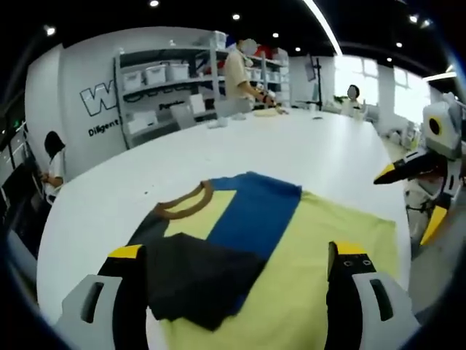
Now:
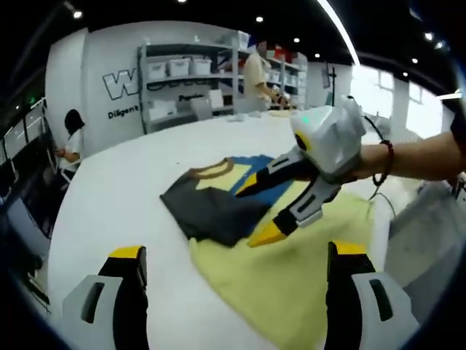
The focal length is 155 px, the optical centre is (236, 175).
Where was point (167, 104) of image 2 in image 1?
[147, 115]
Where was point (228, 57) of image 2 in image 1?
[206, 60]
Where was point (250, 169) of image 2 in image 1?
[234, 198]
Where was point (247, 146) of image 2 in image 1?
[230, 159]
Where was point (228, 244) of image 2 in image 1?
[209, 327]
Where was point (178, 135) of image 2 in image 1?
[153, 152]
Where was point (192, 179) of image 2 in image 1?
[160, 220]
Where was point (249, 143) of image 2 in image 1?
[232, 155]
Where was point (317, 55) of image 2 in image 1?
[297, 49]
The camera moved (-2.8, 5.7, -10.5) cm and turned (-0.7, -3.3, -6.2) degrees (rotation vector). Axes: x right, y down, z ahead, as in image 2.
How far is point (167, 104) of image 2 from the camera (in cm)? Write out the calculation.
Match in image 1: (147, 115)
Lens distortion: too large to triangulate
Depth by eye ≈ 200.0 cm
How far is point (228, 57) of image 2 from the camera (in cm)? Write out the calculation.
Match in image 1: (206, 60)
Lens distortion: too large to triangulate
Depth by eye ≈ 264.7 cm
